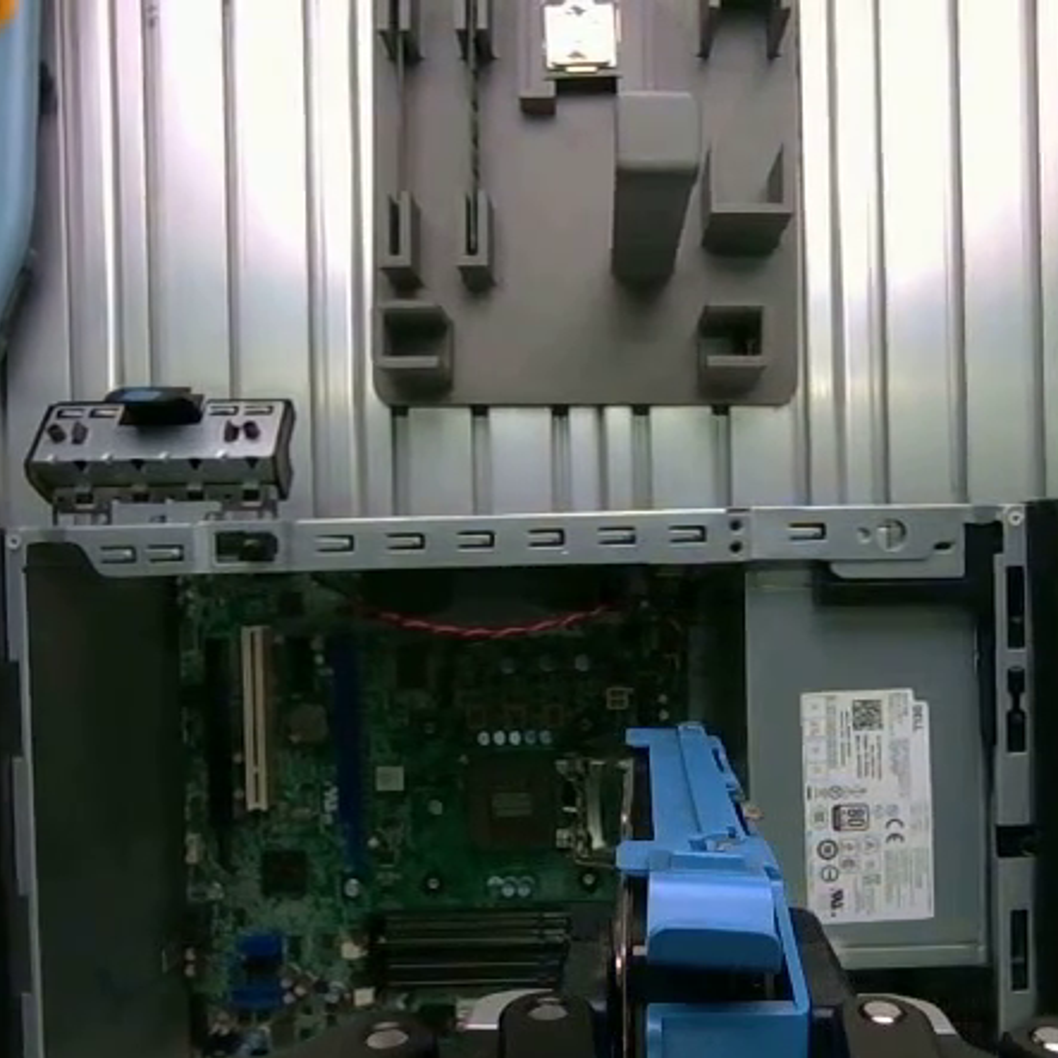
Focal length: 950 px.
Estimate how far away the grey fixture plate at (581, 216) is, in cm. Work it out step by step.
Physical size ≈ 19.9 cm
Edges: (376, 204), (798, 204)
Apparent size = 798 - 376 = 422 px
Depth = focal length · physical size / apparent size = 950 · 19.9 / 422 = 44.8 cm
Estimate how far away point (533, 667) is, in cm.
45.1
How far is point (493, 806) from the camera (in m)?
0.45
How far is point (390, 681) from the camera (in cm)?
44.9
